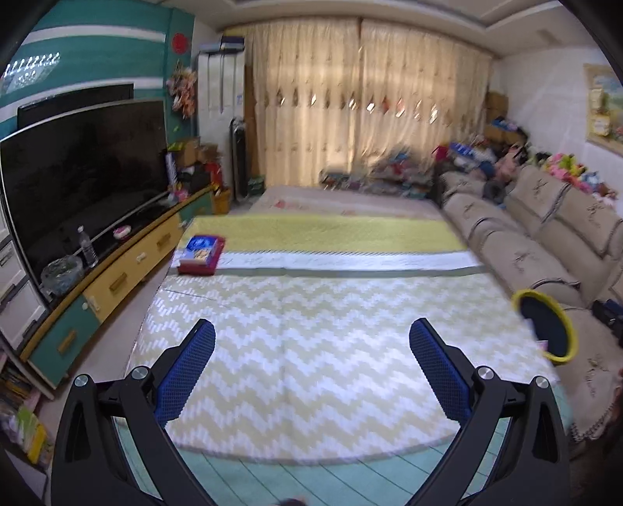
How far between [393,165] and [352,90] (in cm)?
101.9

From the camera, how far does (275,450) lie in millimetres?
157

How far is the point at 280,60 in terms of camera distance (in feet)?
6.778

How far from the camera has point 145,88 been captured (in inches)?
52.08

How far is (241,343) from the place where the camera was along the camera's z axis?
257mm

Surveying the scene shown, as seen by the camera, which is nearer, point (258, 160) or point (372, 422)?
point (372, 422)

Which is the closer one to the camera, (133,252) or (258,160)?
(133,252)

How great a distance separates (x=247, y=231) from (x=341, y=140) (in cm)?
256.1

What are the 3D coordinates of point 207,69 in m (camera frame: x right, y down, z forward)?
(-1.034, -1.910, 1.708)

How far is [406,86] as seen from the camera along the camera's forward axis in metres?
2.047

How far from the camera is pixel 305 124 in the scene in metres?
2.504

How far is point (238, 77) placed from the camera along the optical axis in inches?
75.73

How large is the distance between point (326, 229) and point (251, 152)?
2.498m

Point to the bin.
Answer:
[545, 326]

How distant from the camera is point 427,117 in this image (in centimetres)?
220.0

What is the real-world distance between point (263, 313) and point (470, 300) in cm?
32.4

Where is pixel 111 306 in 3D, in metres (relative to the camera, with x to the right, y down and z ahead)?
(-1.154, 0.288, 1.020)

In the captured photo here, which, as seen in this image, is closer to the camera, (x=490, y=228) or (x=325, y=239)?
(x=325, y=239)
